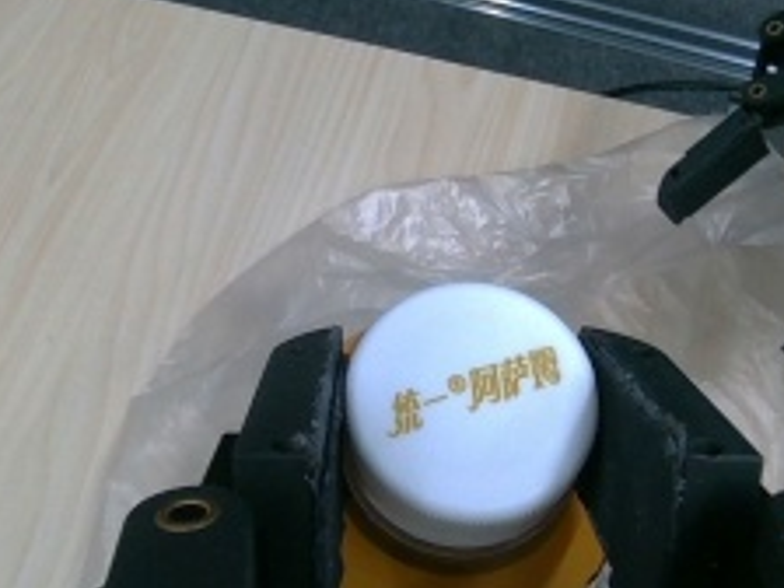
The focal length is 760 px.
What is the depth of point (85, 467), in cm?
32.6
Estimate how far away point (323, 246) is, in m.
0.297
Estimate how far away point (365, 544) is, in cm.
9.9
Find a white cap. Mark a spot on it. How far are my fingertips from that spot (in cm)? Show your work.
Where the fingertips would meet: pixel (464, 386), depth ≈ 11.2 cm
White cap: pixel (470, 386), depth ≈ 9.3 cm
Forward = object depth - fingertip depth = 9.3 - 11.2 = -1.9 cm
Right of the fingertips ≈ -0.1 cm
Down from the fingertips ≈ -0.1 cm
Distance = sqrt(forward^2 + right^2 + down^2) = sqrt((-1.9)^2 + (-0.1)^2 + (-0.1)^2) = 1.9 cm
